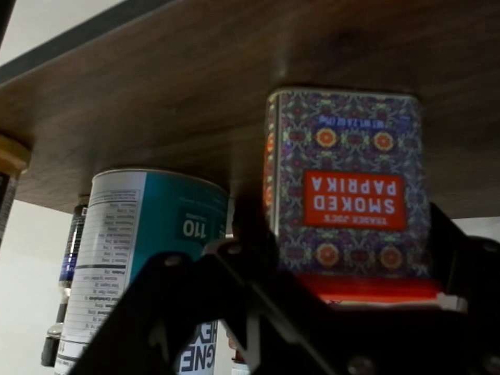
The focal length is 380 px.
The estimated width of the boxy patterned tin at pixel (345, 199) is 6.0 centimeters.
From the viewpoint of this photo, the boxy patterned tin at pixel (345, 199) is 13.8 centimeters away.
